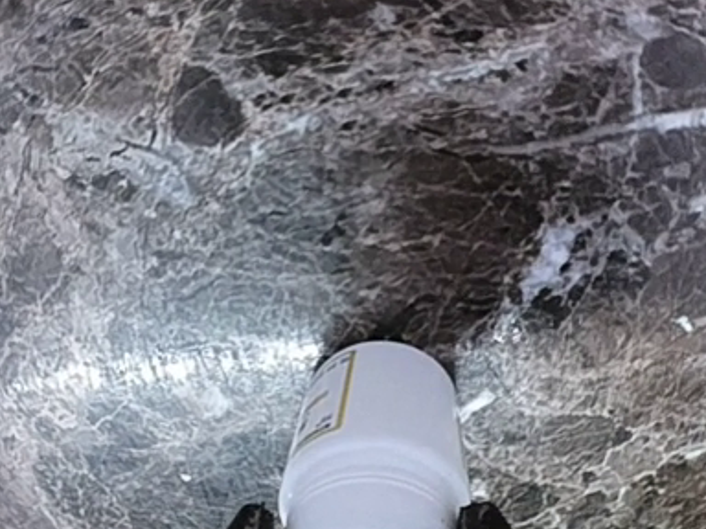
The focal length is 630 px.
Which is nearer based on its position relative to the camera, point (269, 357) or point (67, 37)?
point (67, 37)

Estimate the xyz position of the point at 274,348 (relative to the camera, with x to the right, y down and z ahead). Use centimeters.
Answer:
(-1.7, 1.9, 14.0)

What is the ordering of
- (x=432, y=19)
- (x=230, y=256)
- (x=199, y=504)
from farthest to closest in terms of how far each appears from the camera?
(x=199, y=504), (x=230, y=256), (x=432, y=19)

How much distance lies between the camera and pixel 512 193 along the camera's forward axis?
0.12 metres

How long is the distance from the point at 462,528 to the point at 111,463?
10.7cm

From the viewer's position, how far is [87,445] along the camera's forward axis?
0.16 m

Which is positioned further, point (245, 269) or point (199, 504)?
point (199, 504)

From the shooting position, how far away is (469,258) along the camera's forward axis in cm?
12.9

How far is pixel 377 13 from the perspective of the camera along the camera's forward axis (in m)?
0.11

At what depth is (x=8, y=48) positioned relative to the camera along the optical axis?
0.12 m

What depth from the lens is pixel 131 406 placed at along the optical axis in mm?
150

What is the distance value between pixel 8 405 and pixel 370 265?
11.0cm

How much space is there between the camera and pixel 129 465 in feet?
0.52

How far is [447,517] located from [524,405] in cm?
5.4

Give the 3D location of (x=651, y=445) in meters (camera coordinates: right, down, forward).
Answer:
(0.074, 0.046, 0.141)

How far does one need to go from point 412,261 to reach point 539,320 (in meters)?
0.03

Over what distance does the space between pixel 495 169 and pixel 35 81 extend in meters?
0.10

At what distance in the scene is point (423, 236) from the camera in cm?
12.8

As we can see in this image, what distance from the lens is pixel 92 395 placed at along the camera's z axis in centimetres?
15.1

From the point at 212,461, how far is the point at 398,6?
0.12 meters

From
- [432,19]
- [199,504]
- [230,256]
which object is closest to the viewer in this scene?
[432,19]

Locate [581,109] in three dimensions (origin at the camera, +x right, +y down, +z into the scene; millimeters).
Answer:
(45, -30, 116)

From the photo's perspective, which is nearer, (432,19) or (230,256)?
(432,19)
